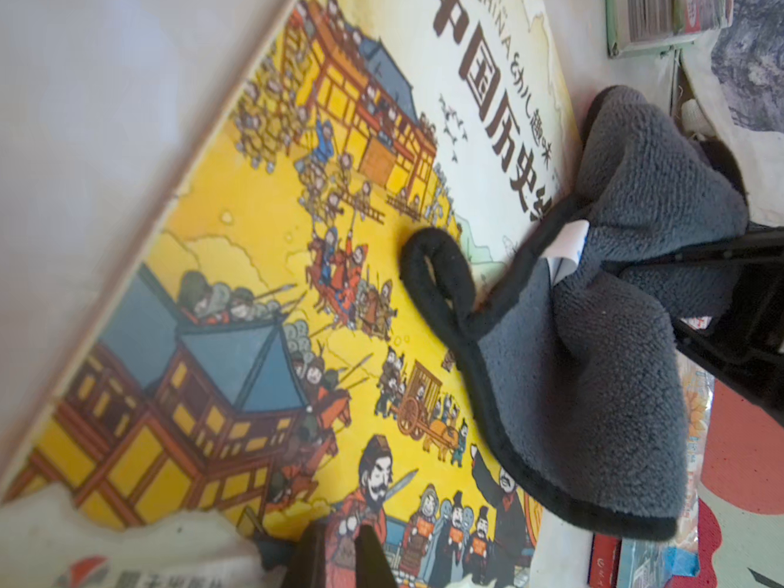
The horizontal and vertical correction to target the yellow illustrated cover @ 263,404 is 17 mm to the left and 32 mm up.
Pointing the TCP at the book @ 608,563 means moving it in the image down.
Along the gripper's own axes, the cloth @ 565,355 is offset from the fingertips by 92 mm to the right, 3 mm up and 75 mm forward.
For alignment with the book @ 608,563, the direction of travel is right.
